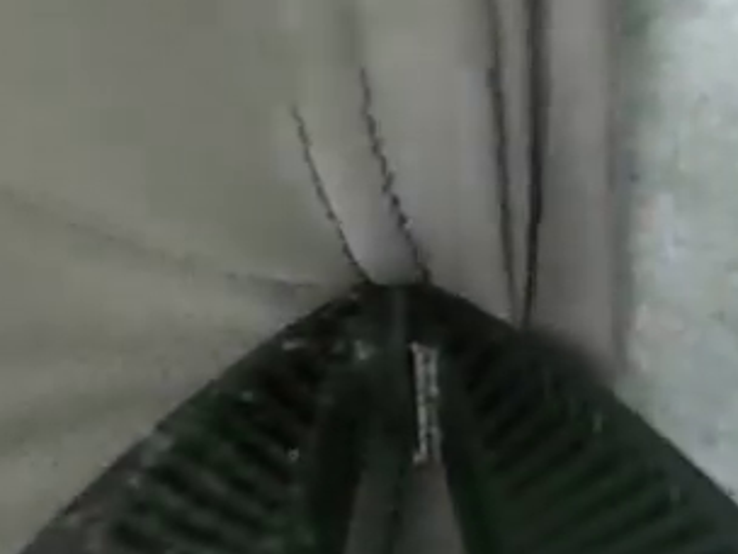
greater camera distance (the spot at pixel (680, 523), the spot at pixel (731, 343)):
spot at pixel (731, 343)
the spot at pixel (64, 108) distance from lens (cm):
11.2
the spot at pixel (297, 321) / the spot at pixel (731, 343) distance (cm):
4.6
